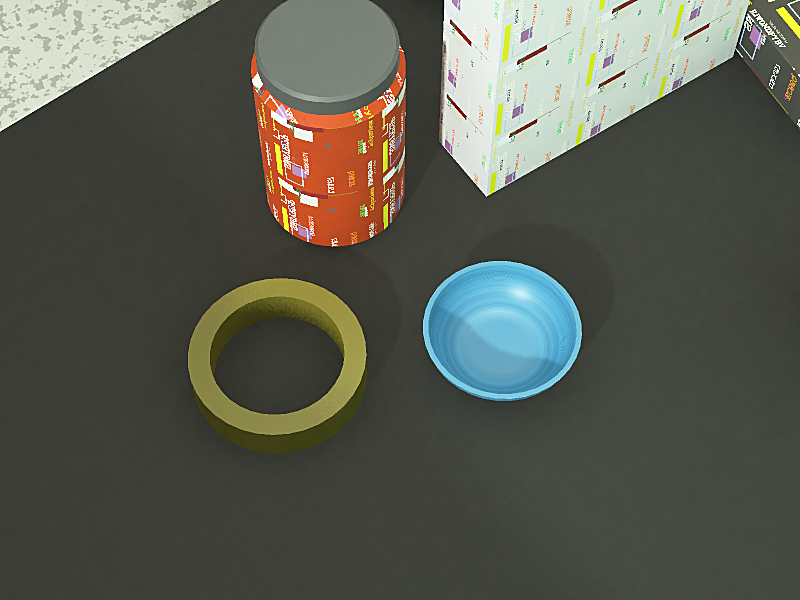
What's the depth to the jar at (331,118), in centimeters? Tell me briefly.
Depth: 80.1 centimeters.
how far away is the surface at (233,431) from the camera in this shot
Give it in centimeters. Tell me briefly.
Maybe 82.7 centimeters.
Along the viewing direction, how far away is the surface at (584,459), in centimeters? Tell me briefly.
Approximately 83.7 centimeters.
Could you estimate how far the surface at (728,62) is from the camera, in centimeters? Tell me briefly.
Close to 98.4 centimeters.
Find out if the bowl at (502,330) is farther than 200 centimeters from the camera
Yes or no?
No.
How far apart, point to point, are the jar at (331,118) and the bowl at (502,330), in centimeters? Tell me briefly.
The distance is about 16.7 centimeters.
What's the camera's distance to the surface at (304,301), in centimeters? Tell me briefly.
Roughly 86.3 centimeters from the viewpoint.
Estimate how far from the lens the surface at (331,411) is. Give it in centimeters. Tell me briefly.
Estimated at 82.5 centimeters.
